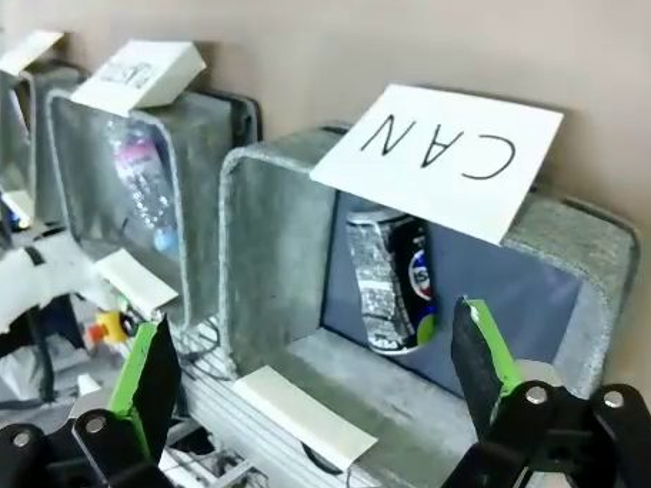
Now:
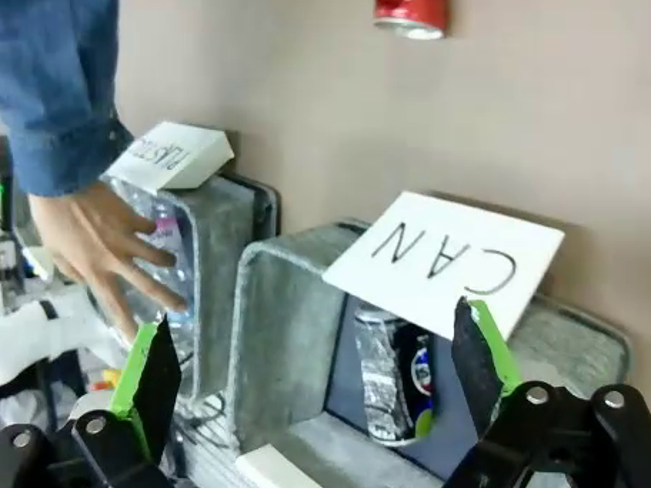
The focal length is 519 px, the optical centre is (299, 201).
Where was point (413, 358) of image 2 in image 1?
[410, 262]
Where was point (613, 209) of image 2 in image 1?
[611, 91]
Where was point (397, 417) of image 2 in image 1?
[398, 324]
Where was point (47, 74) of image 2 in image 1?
moved
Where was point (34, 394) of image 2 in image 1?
[32, 350]
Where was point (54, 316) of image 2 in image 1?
[41, 261]
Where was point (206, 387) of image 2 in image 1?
[198, 312]
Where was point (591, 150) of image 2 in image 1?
[584, 31]
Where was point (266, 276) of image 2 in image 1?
[250, 185]
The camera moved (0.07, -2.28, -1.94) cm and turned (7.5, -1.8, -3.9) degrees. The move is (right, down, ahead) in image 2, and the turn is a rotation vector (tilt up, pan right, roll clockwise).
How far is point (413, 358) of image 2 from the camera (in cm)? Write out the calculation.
In image 1: (410, 262)
Lens distortion: too large to triangulate
Depth ≈ 38.4 cm
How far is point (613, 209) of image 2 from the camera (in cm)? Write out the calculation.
In image 1: (611, 91)
Lens distortion: too large to triangulate
Depth ≈ 29.2 cm
